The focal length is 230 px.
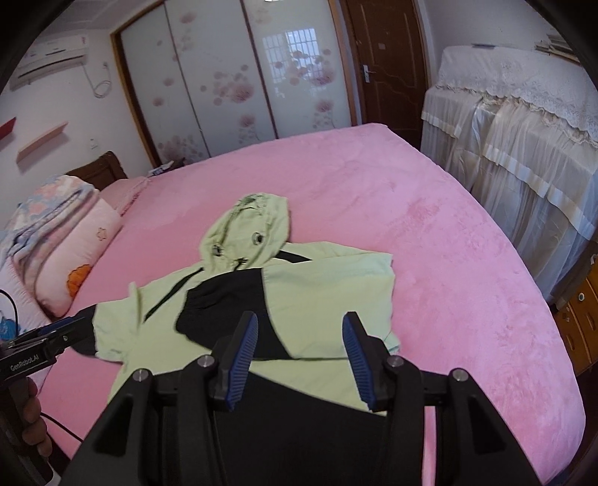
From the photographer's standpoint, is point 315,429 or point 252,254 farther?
point 252,254

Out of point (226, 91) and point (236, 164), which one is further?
point (226, 91)

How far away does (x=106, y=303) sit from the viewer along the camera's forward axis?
50.7cm

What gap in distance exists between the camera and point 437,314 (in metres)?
0.324

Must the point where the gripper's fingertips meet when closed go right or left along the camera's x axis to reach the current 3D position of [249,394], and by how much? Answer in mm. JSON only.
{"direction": "left", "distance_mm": 76}

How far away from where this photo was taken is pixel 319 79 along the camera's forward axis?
1.526 meters

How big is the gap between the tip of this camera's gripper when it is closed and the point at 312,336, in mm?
238

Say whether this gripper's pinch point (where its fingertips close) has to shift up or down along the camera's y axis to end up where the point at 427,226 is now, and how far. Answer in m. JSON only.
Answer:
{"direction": "up", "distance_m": 0.107}

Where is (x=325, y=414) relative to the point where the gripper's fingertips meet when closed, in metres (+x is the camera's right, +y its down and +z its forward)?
(0.034, 0.175, 0.126)

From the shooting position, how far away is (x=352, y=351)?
0.096m

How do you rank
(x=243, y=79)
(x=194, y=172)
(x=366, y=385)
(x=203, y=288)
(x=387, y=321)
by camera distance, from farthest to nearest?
(x=243, y=79) > (x=194, y=172) > (x=203, y=288) > (x=387, y=321) > (x=366, y=385)

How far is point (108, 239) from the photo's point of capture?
0.825 m

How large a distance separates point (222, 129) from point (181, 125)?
461 mm

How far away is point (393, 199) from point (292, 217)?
0.284 meters

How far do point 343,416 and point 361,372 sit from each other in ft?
0.787

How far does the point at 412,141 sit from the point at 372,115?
648mm

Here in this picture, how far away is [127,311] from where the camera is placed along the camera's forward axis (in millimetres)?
467

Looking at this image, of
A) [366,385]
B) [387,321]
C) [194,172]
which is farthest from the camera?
[194,172]

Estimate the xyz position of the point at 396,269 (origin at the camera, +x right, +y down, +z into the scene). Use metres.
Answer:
(0.186, 0.025, 0.412)

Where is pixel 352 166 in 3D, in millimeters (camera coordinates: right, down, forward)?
(199, -338, 797)

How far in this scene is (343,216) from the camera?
1.882ft

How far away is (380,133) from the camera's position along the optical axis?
3.492 ft

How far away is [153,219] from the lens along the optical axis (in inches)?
34.87

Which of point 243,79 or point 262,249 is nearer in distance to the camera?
point 262,249

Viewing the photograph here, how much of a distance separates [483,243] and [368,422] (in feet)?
1.453

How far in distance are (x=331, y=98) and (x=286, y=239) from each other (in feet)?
5.879

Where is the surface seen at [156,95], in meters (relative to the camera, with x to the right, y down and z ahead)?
(-1.434, -1.613, 1.531)
